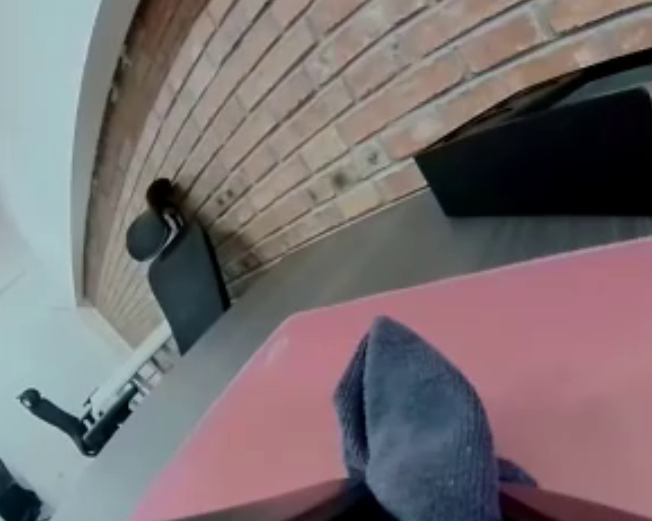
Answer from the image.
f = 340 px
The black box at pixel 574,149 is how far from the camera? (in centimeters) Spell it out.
Eighteen centimetres.
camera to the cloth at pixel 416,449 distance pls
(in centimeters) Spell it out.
Seven centimetres.
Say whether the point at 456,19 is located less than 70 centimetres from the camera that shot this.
Yes.
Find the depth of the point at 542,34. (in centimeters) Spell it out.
Thirty-four centimetres.
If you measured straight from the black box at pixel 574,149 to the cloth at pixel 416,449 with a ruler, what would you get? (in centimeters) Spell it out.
Twenty-one centimetres.
